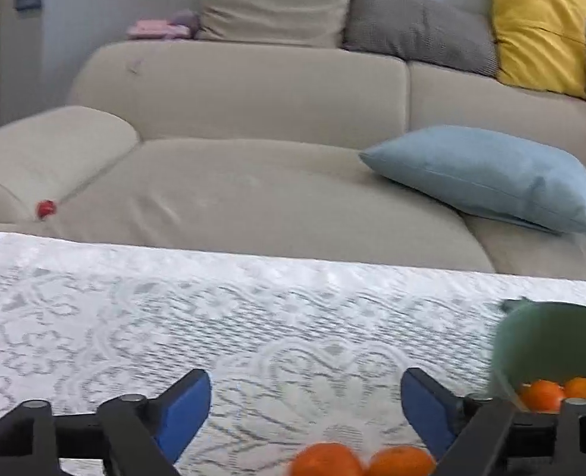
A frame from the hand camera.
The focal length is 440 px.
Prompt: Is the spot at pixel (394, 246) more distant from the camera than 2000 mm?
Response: No

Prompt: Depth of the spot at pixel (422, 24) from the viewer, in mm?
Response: About 1190 mm from the camera.

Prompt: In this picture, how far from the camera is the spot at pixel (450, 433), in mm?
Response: Approximately 97 mm.

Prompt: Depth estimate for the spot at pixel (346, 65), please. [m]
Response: Somewhere near 1.196 m.

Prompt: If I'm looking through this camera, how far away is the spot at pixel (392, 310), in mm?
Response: About 454 mm.

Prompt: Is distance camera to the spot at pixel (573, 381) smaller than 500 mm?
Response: Yes

